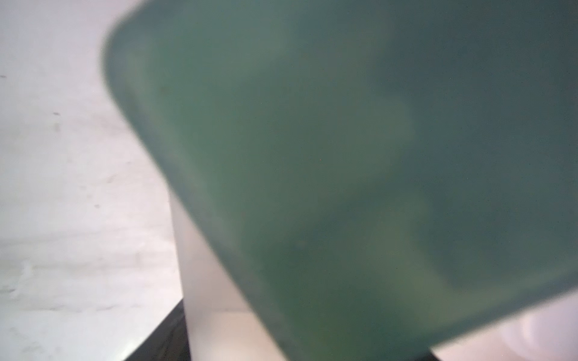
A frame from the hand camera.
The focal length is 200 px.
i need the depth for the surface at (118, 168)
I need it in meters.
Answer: Depth: 0.100 m.
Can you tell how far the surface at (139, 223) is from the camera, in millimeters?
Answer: Somewhere near 106 mm.
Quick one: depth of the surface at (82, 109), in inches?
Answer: Approximately 3.7 in.
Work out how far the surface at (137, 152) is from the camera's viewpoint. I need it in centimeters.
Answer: 9.6 cm from the camera.
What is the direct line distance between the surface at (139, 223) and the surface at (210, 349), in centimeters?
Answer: Looks like 6.8 cm.
